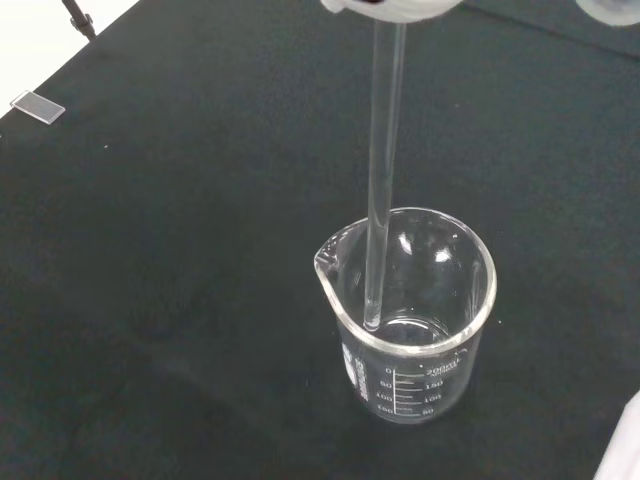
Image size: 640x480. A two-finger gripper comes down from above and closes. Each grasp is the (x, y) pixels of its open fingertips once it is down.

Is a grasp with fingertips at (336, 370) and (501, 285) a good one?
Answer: Yes

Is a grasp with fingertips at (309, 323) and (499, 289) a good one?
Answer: Yes

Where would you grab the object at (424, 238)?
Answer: [[299, 301], [507, 310]]

